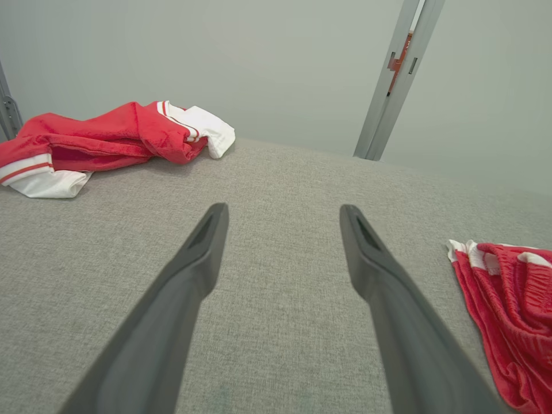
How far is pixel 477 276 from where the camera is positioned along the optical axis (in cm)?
23.6

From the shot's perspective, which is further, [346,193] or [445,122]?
[445,122]

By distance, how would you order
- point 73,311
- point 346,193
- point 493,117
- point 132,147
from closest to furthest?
point 73,311 < point 132,147 < point 346,193 < point 493,117

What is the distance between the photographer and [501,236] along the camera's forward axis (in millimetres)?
314

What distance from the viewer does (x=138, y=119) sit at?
29.8 centimetres

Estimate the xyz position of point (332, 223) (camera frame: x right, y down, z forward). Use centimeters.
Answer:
(5.8, 1.7, 28.6)

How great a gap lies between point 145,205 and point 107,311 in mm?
111

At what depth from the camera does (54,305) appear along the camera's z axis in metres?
0.18

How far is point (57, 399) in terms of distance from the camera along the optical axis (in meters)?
0.15

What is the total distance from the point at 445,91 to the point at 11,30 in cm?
106.7

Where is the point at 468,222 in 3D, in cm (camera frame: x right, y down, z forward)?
(22.6, 1.8, 32.6)

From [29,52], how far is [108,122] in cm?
65.5

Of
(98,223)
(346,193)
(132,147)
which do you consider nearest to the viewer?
(98,223)

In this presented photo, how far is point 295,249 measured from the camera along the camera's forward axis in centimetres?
25.0

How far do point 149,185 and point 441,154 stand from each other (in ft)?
2.38

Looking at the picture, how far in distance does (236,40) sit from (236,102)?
14.0 centimetres

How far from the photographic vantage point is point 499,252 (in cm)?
23.1

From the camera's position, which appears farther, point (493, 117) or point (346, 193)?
point (493, 117)

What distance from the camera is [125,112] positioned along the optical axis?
30.6 centimetres

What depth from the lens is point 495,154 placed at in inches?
27.99

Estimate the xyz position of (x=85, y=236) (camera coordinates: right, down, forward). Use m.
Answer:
(-0.160, 0.024, 0.233)

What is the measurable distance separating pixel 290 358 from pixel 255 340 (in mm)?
26

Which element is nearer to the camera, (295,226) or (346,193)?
(295,226)
